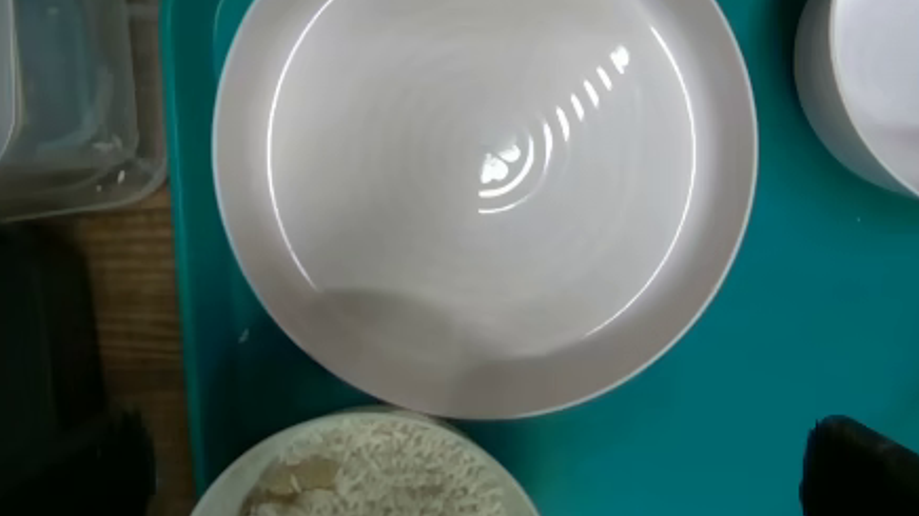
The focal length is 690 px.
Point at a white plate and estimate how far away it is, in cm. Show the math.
Location: (485, 135)
Edges: (213, 145), (755, 145)
Size in the image = 755 - 213 = 542 px
Actual size ≈ 18.6 cm
Depth = focal length · actual size / size in the image = 690 · 18.6 / 542 = 23.7 cm
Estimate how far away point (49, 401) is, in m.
0.223
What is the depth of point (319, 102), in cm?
24.5
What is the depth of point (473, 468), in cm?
24.6
